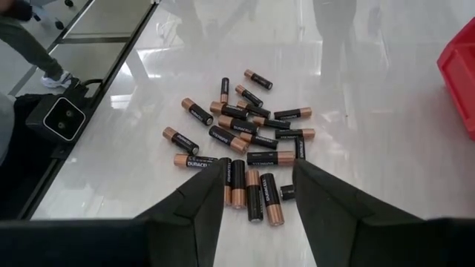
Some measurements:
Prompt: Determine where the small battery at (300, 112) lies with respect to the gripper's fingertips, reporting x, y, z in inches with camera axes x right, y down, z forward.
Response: (2.5, -1.6, 6.6)

